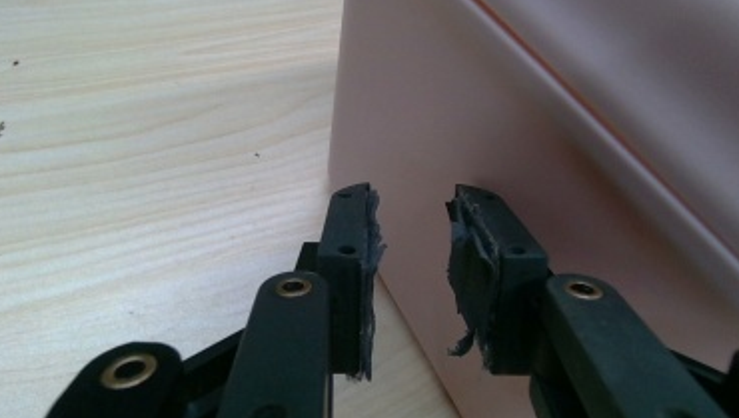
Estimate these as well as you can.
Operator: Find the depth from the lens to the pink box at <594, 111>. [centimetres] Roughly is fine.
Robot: roughly 7 cm
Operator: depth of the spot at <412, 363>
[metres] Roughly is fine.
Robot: roughly 0.17 m
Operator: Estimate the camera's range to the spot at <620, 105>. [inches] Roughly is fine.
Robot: roughly 3 in
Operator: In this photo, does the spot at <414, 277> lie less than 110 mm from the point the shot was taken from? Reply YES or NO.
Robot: NO
